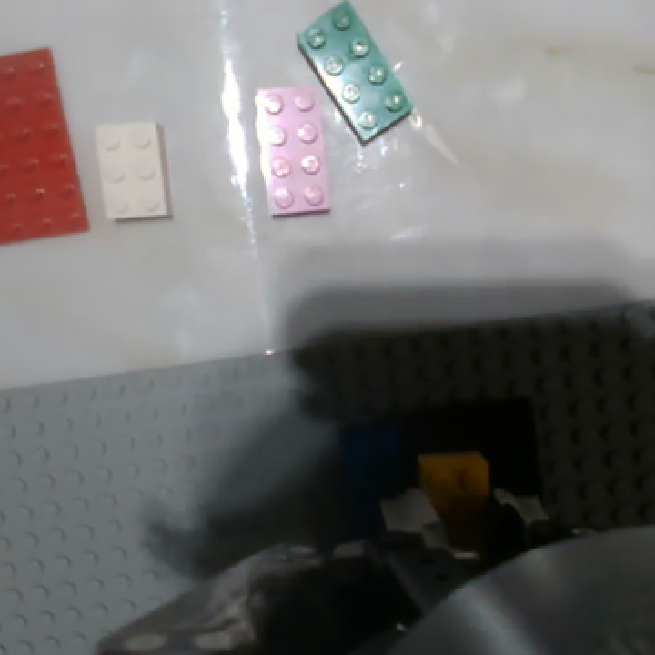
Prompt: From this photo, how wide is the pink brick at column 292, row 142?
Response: 1.6cm

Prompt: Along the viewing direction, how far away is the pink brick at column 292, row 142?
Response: 21.7cm

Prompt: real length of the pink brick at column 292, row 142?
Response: 3.3cm

